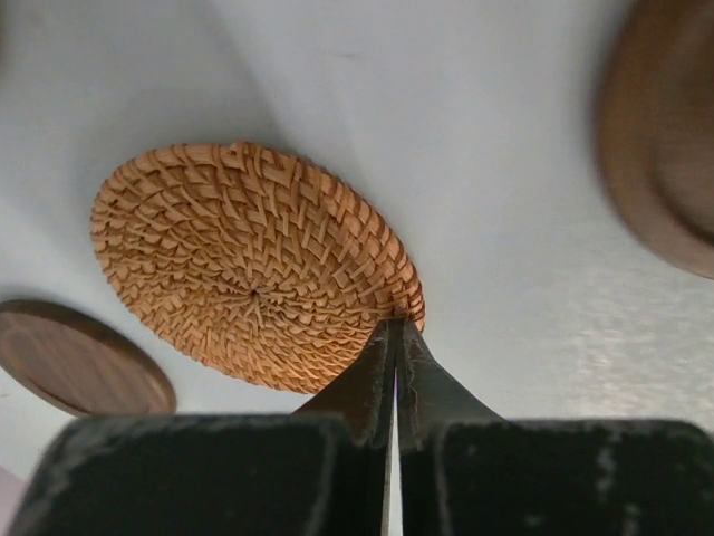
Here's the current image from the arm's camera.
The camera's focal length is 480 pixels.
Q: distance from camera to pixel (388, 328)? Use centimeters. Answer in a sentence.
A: The range from the camera to pixel (388, 328) is 13.2 centimeters.
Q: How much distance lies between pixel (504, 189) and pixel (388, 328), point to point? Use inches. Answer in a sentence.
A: The distance separating pixel (504, 189) and pixel (388, 328) is roughly 1.9 inches.
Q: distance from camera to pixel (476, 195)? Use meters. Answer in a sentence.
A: The distance from the camera to pixel (476, 195) is 0.119 meters.
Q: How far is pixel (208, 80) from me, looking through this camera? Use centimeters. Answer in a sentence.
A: The distance between the lens and pixel (208, 80) is 11.9 centimeters.
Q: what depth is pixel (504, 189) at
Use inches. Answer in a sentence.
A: The estimated depth of pixel (504, 189) from the camera is 4.6 inches.
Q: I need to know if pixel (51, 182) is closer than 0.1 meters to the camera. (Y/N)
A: N
